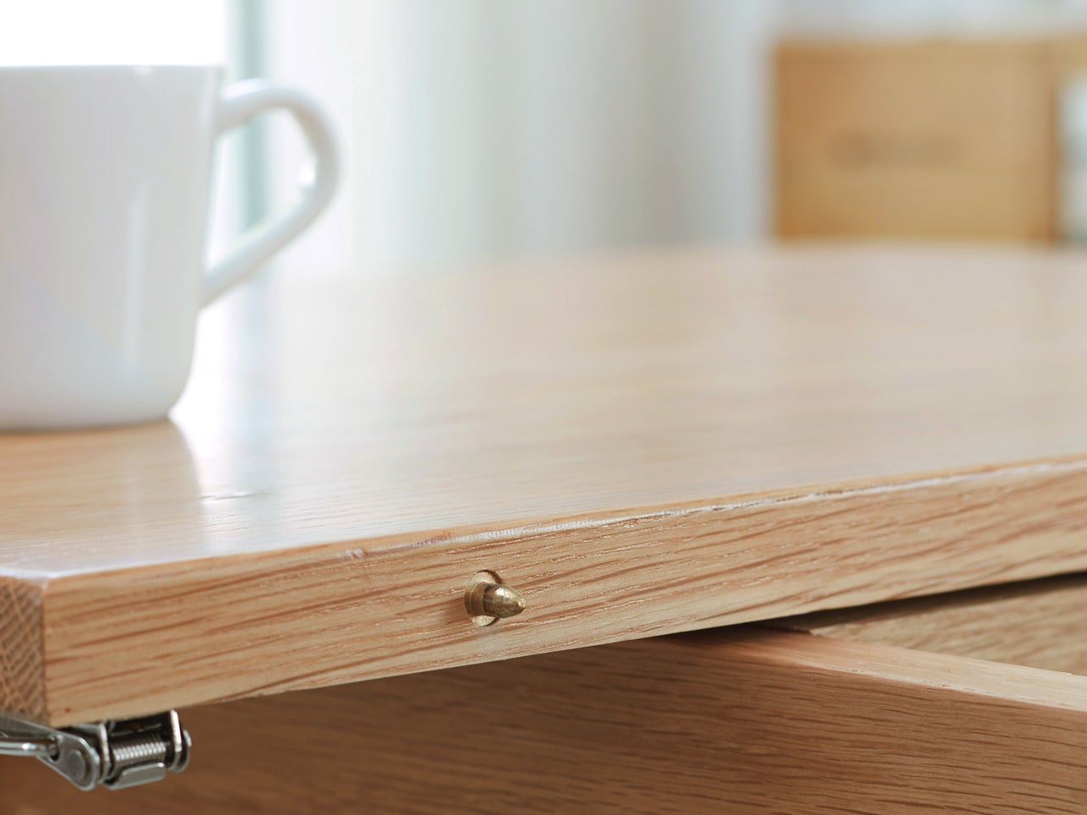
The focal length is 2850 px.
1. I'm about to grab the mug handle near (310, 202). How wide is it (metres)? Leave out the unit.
0.031
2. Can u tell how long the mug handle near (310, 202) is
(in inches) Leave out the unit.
2.1
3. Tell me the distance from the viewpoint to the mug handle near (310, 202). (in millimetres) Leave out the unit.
683
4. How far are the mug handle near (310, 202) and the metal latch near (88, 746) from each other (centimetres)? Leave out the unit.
23.8
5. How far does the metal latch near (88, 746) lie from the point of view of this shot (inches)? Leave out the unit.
18.9
